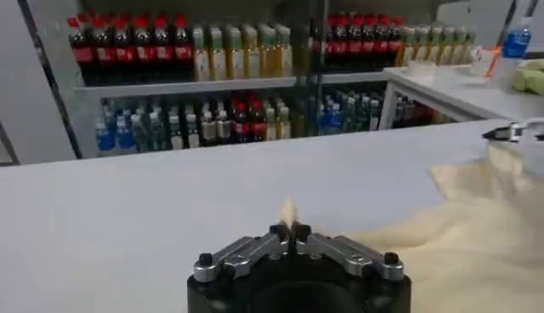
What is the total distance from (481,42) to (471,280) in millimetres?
1601

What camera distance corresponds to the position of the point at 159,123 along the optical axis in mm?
1187

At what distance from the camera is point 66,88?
3.324 feet

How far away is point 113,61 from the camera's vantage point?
41.85 inches

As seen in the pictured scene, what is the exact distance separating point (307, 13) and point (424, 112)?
0.85m

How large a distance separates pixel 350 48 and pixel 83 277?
1.30 m

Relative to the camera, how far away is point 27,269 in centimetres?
27.5

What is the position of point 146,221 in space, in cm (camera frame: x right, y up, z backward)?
(-15.2, -7.4, -33.7)

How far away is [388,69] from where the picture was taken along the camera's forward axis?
114.8 cm

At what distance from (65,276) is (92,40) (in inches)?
40.99

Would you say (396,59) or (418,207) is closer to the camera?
(418,207)

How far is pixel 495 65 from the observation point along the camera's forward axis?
3.053 ft

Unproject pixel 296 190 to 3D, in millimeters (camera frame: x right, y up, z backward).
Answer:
(33, -44, -399)

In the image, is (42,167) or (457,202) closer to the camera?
(457,202)

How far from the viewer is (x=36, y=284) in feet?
0.86

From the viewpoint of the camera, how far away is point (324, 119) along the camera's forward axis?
1.38m

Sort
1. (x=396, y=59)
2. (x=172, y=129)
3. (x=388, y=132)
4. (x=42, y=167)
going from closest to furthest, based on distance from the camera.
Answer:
1. (x=42, y=167)
2. (x=388, y=132)
3. (x=172, y=129)
4. (x=396, y=59)

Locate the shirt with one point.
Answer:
[288, 212]
